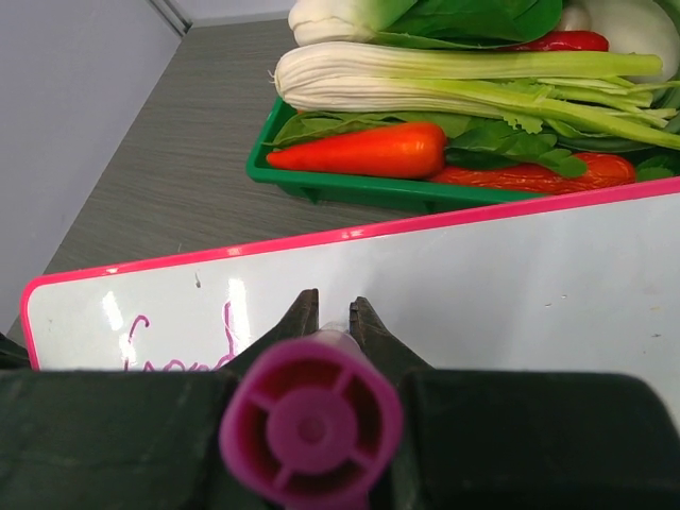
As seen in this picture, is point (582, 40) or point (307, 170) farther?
point (307, 170)

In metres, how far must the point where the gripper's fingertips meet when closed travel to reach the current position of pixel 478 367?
0.070

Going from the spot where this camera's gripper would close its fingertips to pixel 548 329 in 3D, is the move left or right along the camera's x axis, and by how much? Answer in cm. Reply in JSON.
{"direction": "right", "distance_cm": 8.4}

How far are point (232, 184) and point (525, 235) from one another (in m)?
0.405

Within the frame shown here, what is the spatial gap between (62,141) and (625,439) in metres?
0.783

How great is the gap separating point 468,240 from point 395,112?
0.720ft

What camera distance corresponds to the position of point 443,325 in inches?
6.89

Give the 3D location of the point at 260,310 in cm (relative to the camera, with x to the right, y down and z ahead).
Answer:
(-4.0, 2.8, 20.5)

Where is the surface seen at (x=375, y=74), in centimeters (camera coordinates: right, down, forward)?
(2.8, -14.6, 33.8)

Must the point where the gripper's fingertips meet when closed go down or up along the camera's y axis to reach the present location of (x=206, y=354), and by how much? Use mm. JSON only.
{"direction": "down", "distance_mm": 35}

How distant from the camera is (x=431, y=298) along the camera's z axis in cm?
17.6

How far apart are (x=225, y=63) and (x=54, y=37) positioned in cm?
25.0

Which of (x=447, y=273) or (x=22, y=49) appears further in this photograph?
(x=22, y=49)

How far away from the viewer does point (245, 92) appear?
56.3 centimetres

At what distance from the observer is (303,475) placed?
4.5 centimetres

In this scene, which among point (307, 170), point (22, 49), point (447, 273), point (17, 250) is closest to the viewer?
point (447, 273)

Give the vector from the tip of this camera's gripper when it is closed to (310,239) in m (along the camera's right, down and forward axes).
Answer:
(-0.011, -0.025, 0.044)

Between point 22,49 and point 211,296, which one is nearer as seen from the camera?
point 211,296

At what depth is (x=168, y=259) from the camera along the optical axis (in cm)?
22.1

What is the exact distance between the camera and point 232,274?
8.19 inches

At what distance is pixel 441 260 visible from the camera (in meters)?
0.173

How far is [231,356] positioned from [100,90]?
0.649 meters

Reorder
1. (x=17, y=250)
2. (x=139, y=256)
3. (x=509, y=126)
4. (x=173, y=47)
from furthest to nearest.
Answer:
(x=173, y=47) > (x=17, y=250) > (x=139, y=256) > (x=509, y=126)

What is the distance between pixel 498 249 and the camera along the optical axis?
0.165 meters

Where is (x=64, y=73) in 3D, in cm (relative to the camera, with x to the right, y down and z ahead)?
(-41.9, -27.3, 62.2)

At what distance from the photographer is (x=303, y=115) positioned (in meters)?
0.398

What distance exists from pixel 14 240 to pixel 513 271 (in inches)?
28.33
